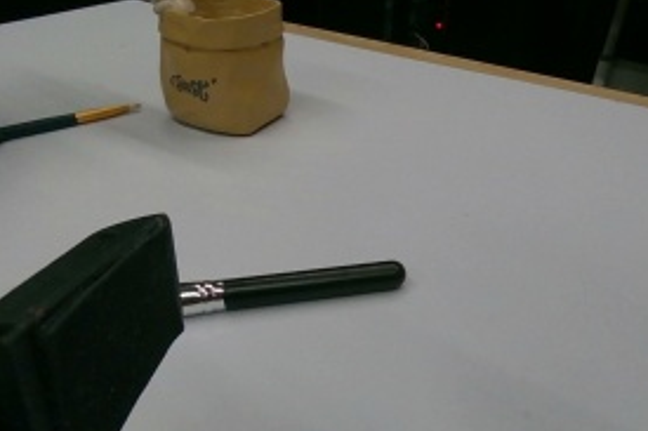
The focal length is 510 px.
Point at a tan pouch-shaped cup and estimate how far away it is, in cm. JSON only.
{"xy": [222, 60], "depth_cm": 31.0}
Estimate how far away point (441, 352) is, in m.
0.192
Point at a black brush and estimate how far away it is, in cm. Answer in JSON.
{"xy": [291, 283], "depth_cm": 20.6}
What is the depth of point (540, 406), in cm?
17.4
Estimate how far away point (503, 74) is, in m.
0.525
